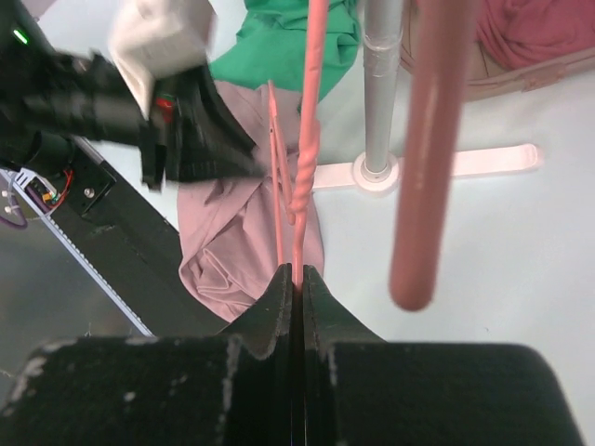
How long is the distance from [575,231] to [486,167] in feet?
0.403

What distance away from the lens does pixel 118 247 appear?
507 millimetres

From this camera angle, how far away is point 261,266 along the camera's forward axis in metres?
0.440

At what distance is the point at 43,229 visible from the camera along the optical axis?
53.7 cm

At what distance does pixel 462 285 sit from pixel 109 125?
390 mm

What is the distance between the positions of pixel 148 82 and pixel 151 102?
1.3 centimetres

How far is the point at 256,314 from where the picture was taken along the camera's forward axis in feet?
0.297

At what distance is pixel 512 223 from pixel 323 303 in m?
0.406

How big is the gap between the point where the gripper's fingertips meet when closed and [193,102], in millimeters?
168

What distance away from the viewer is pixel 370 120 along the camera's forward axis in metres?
0.305

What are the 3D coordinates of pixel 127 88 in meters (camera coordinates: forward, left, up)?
(0.249, 0.120, 0.094)

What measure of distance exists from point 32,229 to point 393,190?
530 millimetres

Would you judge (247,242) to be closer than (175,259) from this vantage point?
Yes

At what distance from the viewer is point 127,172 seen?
20.76 inches

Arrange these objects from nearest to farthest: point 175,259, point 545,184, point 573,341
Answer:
point 573,341, point 545,184, point 175,259

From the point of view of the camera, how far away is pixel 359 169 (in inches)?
17.34

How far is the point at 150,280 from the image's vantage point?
490mm

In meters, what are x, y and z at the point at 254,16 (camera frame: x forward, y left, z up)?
(0.492, 0.065, 0.285)

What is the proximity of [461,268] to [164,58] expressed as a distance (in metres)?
0.374

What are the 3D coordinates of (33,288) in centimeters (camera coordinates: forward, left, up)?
(52.3, 39.0, -9.2)

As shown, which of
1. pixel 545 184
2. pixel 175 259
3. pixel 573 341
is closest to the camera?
pixel 573 341

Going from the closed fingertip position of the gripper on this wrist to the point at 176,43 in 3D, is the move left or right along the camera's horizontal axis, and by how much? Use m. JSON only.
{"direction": "left", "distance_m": 0.068}

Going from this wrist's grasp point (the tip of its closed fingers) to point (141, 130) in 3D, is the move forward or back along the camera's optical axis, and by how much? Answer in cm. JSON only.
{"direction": "forward", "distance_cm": 9.3}

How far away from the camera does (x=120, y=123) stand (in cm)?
25.0

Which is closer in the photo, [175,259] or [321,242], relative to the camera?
[321,242]

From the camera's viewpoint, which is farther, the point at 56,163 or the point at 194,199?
the point at 56,163

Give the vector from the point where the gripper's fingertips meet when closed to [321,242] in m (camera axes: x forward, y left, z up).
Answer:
(0.307, -0.026, -0.004)
